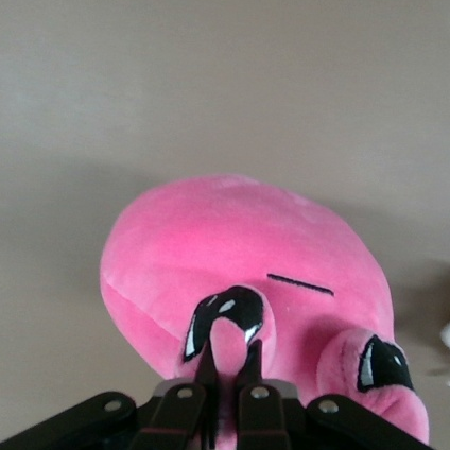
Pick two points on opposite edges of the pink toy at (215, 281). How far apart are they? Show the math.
Physical size ≈ 15.8 cm
Endpoints: (103, 256), (392, 322)
Apparent size = √((392 - 103)² + (322 - 256)²) = 296 px
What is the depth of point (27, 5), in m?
0.443
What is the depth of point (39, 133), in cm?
46.5
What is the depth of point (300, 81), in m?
0.482
